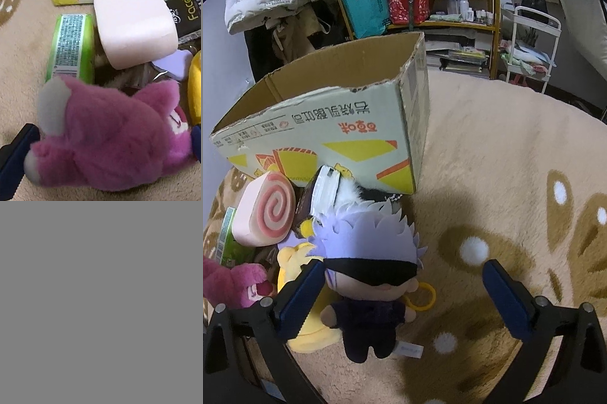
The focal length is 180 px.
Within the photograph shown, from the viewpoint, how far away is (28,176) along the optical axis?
8.6 cm

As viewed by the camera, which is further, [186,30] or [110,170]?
[186,30]

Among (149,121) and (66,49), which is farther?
(66,49)

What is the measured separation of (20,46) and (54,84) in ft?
0.445

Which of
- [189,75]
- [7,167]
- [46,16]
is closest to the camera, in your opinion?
[7,167]

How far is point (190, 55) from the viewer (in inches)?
5.86

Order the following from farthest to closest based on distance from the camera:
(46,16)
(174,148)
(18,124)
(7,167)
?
(46,16) → (18,124) → (174,148) → (7,167)

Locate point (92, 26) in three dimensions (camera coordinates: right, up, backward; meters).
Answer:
(-0.006, 0.052, -0.123)

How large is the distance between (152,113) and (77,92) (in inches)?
1.51

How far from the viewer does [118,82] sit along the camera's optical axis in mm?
156

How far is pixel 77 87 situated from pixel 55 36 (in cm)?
5.5

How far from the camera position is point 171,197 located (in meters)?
0.135

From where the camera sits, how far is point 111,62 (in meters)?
0.122

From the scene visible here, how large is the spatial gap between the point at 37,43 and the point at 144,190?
17.6cm

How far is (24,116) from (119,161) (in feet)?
0.377

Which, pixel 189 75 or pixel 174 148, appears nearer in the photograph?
pixel 174 148

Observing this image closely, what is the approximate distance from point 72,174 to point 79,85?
4.5cm

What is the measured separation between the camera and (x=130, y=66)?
12.9 cm

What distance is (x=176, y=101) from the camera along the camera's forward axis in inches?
4.15

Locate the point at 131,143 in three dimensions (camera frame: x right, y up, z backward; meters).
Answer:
(0.014, -0.020, -0.083)

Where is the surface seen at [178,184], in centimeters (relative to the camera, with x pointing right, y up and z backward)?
(6.4, -7.4, -13.6)

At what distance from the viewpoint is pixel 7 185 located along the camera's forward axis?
0.236ft

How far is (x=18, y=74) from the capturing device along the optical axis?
0.178 m
